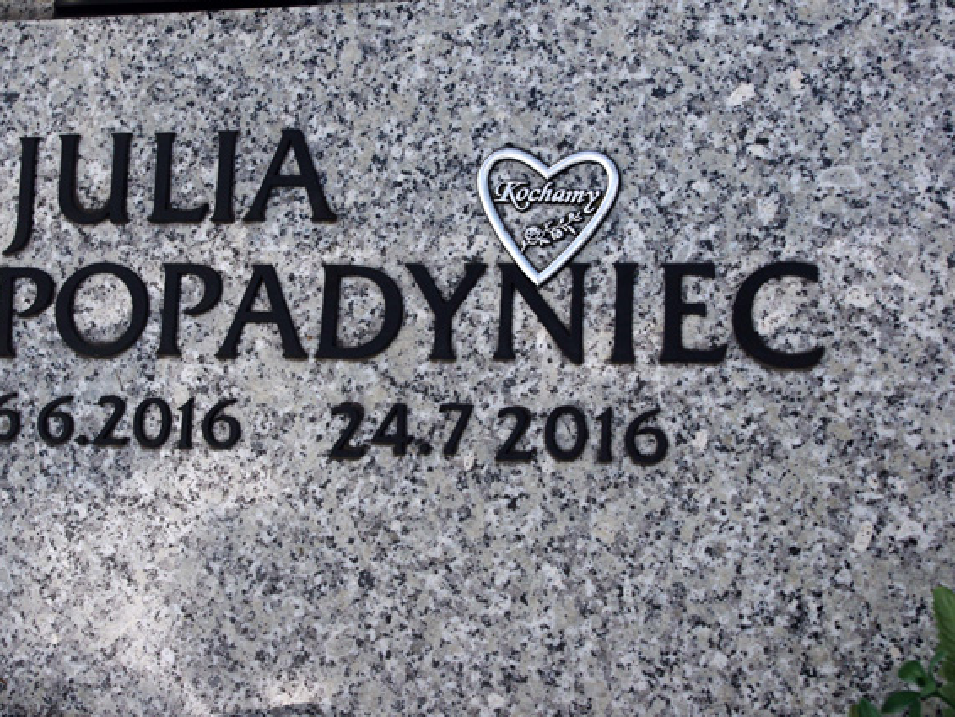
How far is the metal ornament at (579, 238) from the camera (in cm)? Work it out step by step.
Opposite edges: (475, 183), (620, 183)
Physical size ≈ 7.3 cm
Apparent size = 620 - 475 = 145 px
Focal length ≈ 1560 px
Distance = focal length * physical size / apparent size = 1560 * 7.3 / 145 = 78.5 cm
